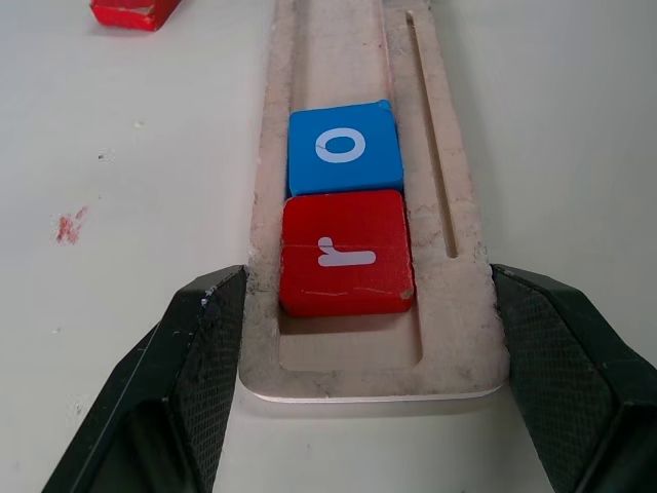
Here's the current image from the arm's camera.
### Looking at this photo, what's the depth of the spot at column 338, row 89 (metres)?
Maybe 0.135 m.

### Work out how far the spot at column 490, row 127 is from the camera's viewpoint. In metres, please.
Somewhere near 0.125 m.

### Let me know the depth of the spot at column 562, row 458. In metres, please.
Roughly 0.069 m from the viewpoint.

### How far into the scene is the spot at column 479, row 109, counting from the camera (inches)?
Its depth is about 5.1 in.

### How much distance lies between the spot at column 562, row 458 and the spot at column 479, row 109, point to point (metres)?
roughly 0.101 m

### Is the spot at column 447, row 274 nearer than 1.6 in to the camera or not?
no

